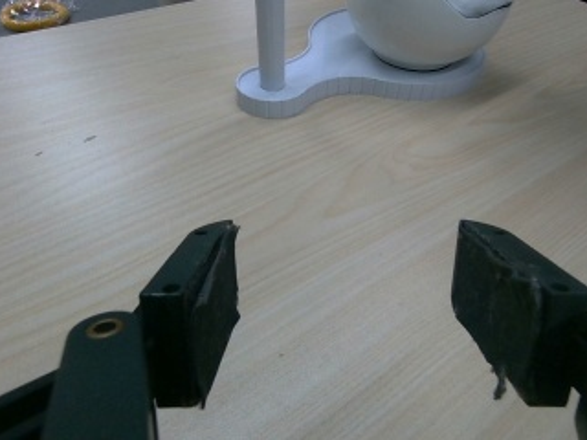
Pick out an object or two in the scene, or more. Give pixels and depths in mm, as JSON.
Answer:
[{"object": "round white bowl", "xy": [424, 32], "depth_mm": 288}, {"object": "upright post", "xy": [270, 43], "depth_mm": 285}]

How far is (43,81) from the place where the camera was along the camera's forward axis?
0.337 m

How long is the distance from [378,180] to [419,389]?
136 mm

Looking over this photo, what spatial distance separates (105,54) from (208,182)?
0.208m

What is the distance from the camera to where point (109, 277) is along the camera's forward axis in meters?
0.210

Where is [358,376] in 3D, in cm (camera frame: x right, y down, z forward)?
(2.9, 7.0, 17.7)

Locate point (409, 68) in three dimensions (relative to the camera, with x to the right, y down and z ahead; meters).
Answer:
(0.099, -0.128, 0.331)

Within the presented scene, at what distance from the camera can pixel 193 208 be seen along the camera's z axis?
244mm

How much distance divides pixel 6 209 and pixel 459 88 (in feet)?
1.130

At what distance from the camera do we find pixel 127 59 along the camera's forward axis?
367 mm

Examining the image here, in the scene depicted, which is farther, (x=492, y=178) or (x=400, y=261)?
(x=492, y=178)

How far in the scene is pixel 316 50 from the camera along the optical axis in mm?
359

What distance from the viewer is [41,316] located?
19.5cm

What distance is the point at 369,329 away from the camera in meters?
0.193

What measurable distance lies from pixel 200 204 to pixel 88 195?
6.9cm

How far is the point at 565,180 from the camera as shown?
0.268 m

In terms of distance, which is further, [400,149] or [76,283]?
[400,149]

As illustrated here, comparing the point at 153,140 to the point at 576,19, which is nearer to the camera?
the point at 153,140
